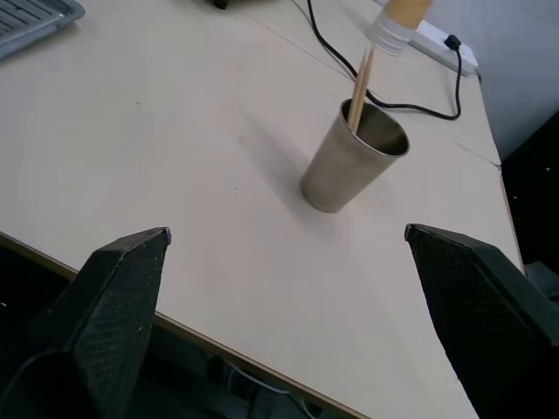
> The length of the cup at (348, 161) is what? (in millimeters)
95mm
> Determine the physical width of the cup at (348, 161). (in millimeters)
51mm
